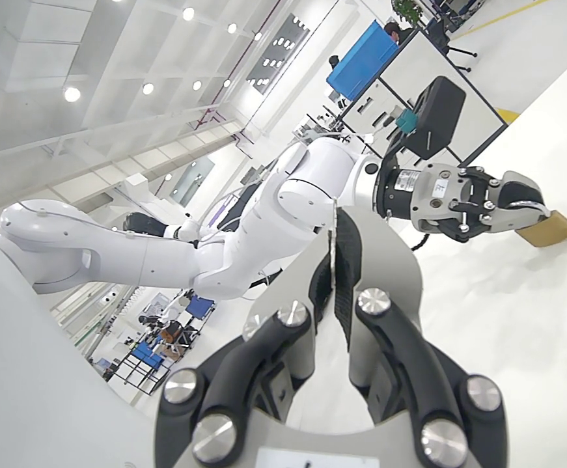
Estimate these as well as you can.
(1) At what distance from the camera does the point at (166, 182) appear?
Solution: approximately 6.449 meters
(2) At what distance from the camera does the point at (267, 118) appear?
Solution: approximately 6.448 meters
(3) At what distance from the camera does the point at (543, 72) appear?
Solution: approximately 1.879 meters
